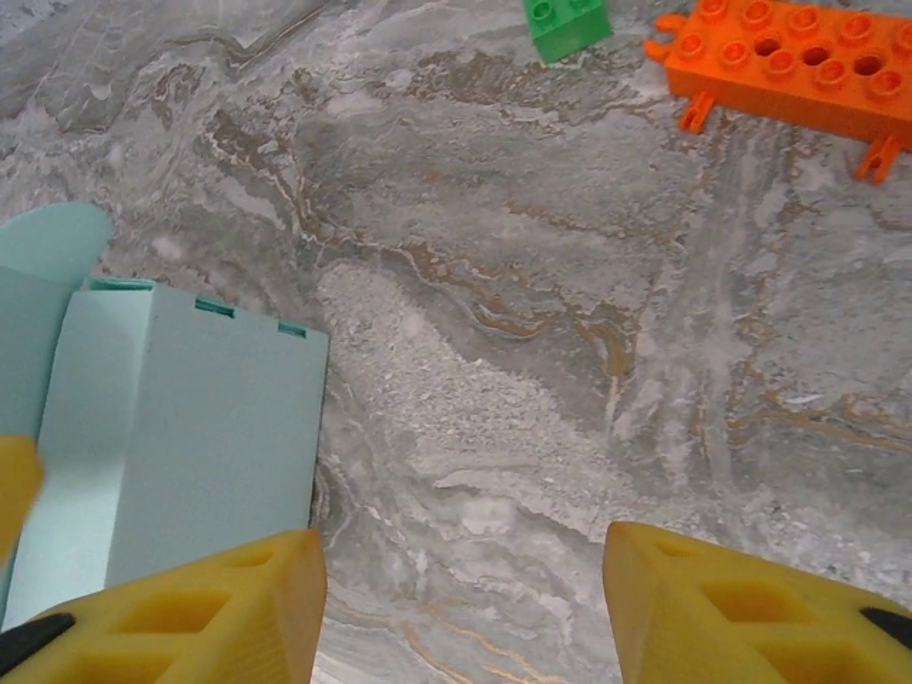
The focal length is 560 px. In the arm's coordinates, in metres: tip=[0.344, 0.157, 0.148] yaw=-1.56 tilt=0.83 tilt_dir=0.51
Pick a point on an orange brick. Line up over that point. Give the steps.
Orange brick: pixel (783, 64)
Where the gripper would land: (627, 516)
Error right in the image ~ 0.073 m
Error up in the image ~ 0.150 m
Image right, in the arm's axes = (cos(yaw), sin(yaw)) = (cos(-1.56), sin(-1.56)) = (0.011, -1.000)
Image up, in the arm's axes = (-sin(yaw), cos(yaw)) = (1.000, 0.011)
Move = error right * image right + error up * image up = 0.073 * (0.011, -1.000) + 0.150 * (1.000, 0.011) = (0.151, -0.071) m
New position = tip + move = (0.344, 0.157) + (0.151, -0.071) = (0.495, 0.086) m
Length of the move = sqrt(0.151**2 + (-0.071)**2) = 0.167 m
Already lined up (within 0.02 m)? 0.167 >= 0.02, so no
